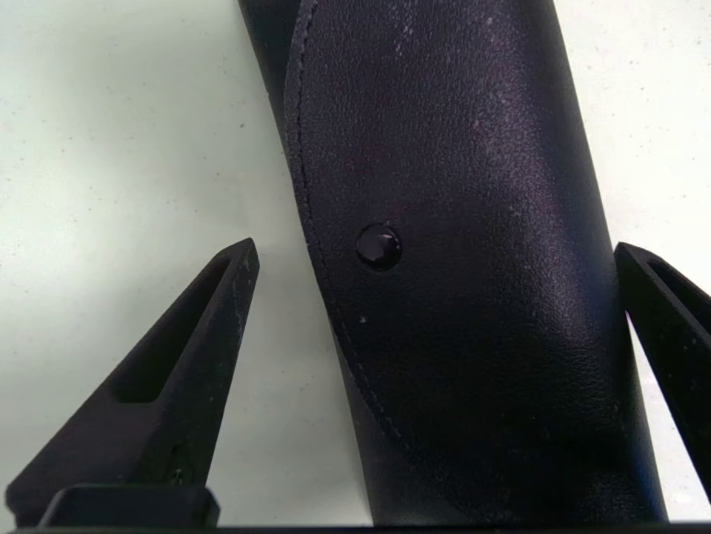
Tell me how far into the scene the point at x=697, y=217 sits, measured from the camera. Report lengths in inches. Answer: It's about 5 inches away.
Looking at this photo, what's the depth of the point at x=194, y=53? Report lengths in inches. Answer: The point at x=194, y=53 sits about 6 inches away.
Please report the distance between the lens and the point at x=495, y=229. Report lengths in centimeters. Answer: The depth is 10 centimeters.
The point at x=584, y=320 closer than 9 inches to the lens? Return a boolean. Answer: True
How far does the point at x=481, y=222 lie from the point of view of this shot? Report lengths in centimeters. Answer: I'd estimate 10 centimeters.
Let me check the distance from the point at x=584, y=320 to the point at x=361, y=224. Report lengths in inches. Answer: My estimate is 2 inches.
